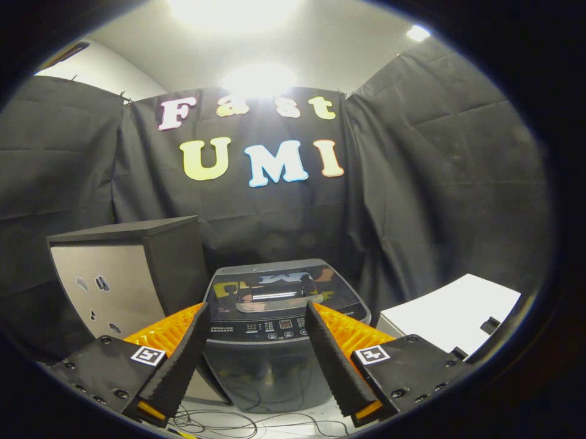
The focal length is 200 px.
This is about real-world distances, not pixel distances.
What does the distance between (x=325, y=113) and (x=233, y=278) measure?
4.559 ft

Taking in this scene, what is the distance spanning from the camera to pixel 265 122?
1.187m

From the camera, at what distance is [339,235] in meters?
1.272

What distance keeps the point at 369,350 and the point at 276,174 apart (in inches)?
46.41

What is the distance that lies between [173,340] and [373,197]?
1197 millimetres

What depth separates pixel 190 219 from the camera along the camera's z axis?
488 mm

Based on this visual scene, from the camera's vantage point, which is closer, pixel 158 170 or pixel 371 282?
pixel 158 170

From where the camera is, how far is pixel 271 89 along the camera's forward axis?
1.216m

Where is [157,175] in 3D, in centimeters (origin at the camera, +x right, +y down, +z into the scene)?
(-80.4, -32.3, 97.9)

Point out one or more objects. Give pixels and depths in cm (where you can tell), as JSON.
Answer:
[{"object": "white sheet", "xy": [452, 311]}, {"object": "washing machine", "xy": [281, 341], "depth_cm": 29.4}, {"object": "lid", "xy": [284, 288]}, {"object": "dark cabinet", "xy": [128, 280], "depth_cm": 25.9}]

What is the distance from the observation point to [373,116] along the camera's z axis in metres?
1.122

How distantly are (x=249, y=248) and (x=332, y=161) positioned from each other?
2.713 ft

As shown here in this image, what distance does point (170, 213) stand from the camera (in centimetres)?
101.5

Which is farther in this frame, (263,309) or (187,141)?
(187,141)

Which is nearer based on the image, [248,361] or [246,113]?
[248,361]

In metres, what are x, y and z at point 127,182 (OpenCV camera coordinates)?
(-0.974, -0.280, 0.881)

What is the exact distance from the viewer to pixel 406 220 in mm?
954

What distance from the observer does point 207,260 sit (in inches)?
41.17
